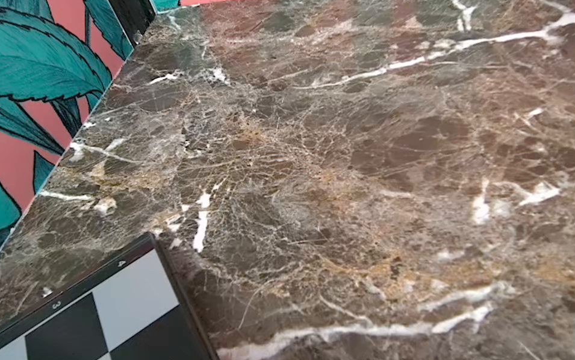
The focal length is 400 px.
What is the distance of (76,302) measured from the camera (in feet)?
0.602

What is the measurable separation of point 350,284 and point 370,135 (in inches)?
3.68

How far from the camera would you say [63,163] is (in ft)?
0.982

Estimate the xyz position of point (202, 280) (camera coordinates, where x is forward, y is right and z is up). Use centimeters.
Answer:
(20.7, -4.3, -4.8)

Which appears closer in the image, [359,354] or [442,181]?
[359,354]

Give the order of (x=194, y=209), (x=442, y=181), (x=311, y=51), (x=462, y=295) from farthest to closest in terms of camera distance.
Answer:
(x=311, y=51), (x=194, y=209), (x=442, y=181), (x=462, y=295)

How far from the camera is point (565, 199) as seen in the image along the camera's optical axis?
0.190m

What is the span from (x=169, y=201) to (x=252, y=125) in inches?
2.88

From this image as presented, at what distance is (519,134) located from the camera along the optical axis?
0.220 m

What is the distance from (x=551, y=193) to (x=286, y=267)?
0.133 m

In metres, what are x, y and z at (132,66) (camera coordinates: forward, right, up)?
(0.367, -0.139, 0.095)

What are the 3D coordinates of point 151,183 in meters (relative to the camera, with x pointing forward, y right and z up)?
(0.262, -0.088, -0.002)

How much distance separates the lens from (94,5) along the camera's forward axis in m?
0.422

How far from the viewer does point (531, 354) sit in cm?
15.4

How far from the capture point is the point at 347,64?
0.296 m

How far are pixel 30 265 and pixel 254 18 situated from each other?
254mm

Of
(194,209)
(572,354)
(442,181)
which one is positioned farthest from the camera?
(194,209)

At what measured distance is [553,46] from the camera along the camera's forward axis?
0.258 m

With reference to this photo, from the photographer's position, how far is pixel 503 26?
0.925ft

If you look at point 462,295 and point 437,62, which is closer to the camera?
point 462,295

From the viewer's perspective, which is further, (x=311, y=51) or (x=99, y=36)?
(x=99, y=36)

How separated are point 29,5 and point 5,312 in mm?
252

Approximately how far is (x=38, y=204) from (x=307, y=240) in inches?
7.55
